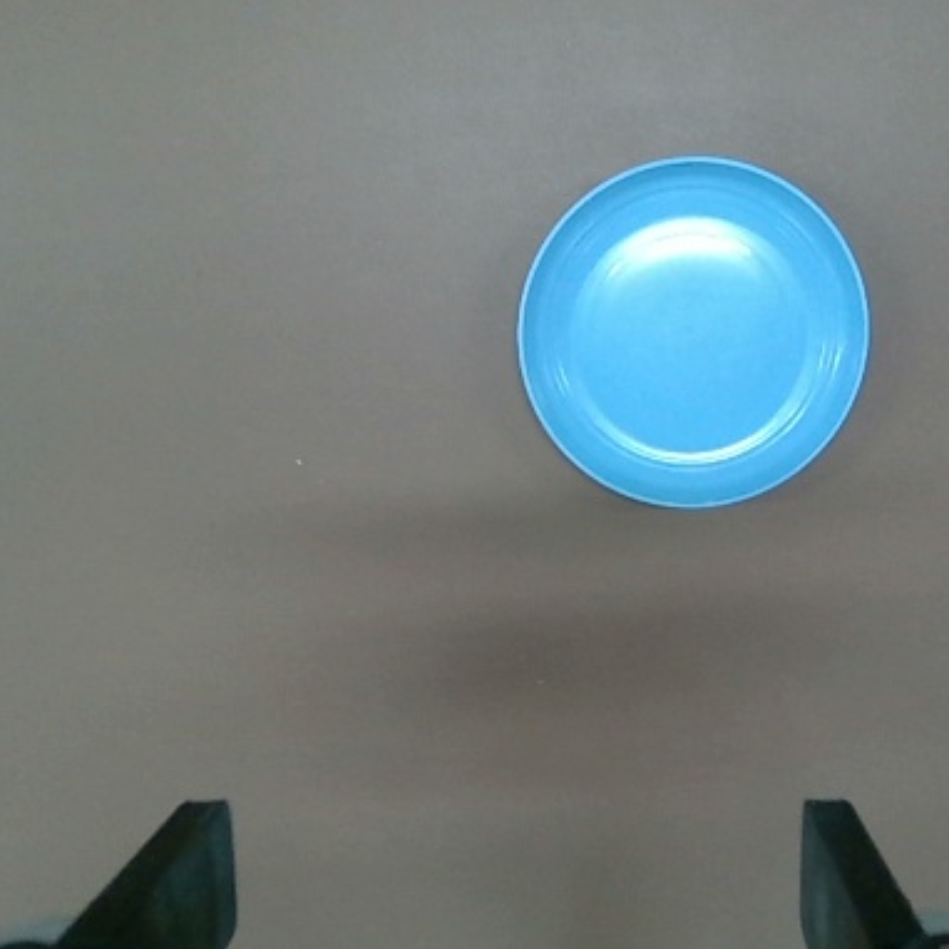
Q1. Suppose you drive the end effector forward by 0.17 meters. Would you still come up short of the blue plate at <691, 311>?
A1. Yes

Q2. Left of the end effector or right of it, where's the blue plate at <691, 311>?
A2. Right

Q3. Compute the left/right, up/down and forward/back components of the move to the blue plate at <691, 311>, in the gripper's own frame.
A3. Right 0.073 meters / up 0.112 meters / forward 0.406 meters

